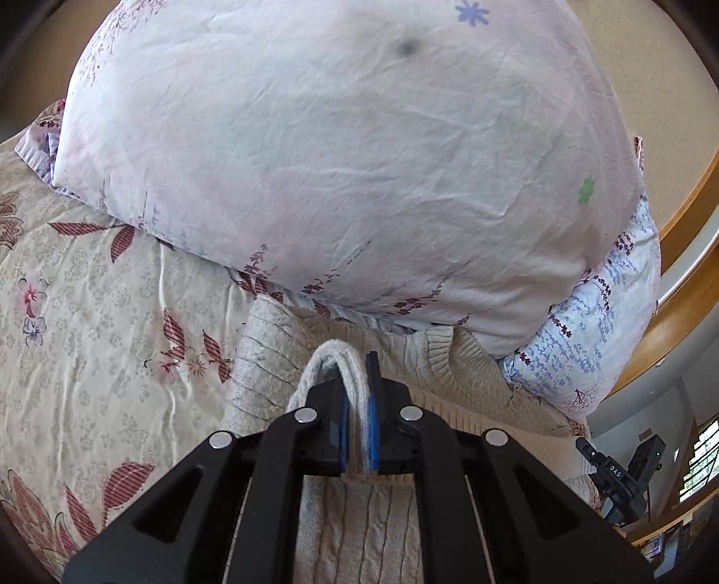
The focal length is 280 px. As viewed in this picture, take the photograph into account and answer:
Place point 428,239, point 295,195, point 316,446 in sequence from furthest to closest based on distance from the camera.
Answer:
1. point 428,239
2. point 295,195
3. point 316,446

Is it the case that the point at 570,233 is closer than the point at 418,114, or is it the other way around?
the point at 418,114

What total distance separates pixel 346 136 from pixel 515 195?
92mm

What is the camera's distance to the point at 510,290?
0.601 ft

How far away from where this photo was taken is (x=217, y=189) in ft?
0.35

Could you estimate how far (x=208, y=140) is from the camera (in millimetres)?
91

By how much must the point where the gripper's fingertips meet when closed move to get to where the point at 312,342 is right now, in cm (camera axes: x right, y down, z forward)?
(-2.4, -0.9, 1.5)

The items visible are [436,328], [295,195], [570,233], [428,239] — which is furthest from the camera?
[436,328]

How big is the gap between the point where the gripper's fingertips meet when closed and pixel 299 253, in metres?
0.06

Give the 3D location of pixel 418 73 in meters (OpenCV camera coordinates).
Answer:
(0.024, -0.089, 0.084)

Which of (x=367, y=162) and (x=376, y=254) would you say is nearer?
(x=367, y=162)

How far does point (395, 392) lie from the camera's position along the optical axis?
93mm

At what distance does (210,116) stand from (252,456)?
0.415 feet

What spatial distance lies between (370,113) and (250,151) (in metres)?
0.05

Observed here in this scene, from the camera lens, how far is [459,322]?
0.21 metres

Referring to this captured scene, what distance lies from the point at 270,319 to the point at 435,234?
0.307 feet

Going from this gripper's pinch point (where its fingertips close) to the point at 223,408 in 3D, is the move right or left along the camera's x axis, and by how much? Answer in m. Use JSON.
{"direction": "left", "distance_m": 0.068}

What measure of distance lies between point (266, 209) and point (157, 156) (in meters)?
0.06

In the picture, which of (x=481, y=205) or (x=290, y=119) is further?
(x=481, y=205)

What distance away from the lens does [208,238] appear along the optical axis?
0.13m

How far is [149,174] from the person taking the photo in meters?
0.10

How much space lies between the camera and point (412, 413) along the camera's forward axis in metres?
0.08

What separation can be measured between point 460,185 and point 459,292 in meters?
0.08

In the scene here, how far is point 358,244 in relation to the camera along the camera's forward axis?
133 mm

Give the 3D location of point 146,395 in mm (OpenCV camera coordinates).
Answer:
(-101, 49, 96)

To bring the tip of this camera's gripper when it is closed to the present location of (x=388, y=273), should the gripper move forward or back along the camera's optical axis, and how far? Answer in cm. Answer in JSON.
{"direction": "forward", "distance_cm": 2.0}

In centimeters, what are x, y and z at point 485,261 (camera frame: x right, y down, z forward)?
(7.5, -1.9, 15.1)
